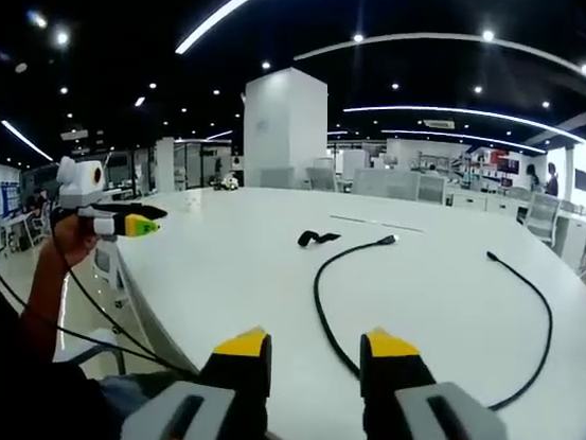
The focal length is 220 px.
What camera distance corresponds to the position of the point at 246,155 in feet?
11.69

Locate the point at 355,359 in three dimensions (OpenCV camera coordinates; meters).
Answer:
(0.051, 0.121, 0.159)

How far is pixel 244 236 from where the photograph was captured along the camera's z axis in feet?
1.68

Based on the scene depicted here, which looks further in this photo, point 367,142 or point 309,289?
point 367,142

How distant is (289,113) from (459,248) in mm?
3046

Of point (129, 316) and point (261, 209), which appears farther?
point (129, 316)

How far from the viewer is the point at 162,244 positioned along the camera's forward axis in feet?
1.51

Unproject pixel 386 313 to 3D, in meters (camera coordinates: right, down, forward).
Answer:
(0.104, 0.106, 0.221)

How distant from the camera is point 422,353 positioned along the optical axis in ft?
0.50

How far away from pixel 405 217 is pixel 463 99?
190.82 inches

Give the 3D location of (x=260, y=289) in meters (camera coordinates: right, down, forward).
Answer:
(-0.044, 0.092, 0.284)

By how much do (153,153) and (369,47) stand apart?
699.1 centimetres

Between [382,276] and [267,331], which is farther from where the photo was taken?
[382,276]

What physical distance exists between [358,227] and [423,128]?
21.006 feet

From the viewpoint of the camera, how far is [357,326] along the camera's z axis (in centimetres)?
20.5

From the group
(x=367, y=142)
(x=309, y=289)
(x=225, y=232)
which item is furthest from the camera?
(x=367, y=142)

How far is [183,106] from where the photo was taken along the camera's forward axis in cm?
434.3

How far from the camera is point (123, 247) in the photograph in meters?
0.43

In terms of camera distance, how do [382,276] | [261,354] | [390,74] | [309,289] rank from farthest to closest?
1. [390,74]
2. [382,276]
3. [309,289]
4. [261,354]

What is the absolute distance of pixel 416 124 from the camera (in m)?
5.22

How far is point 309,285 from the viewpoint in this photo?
0.29 m

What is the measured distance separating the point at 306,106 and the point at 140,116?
13.035 feet

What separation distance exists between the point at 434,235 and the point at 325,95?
12.461 feet
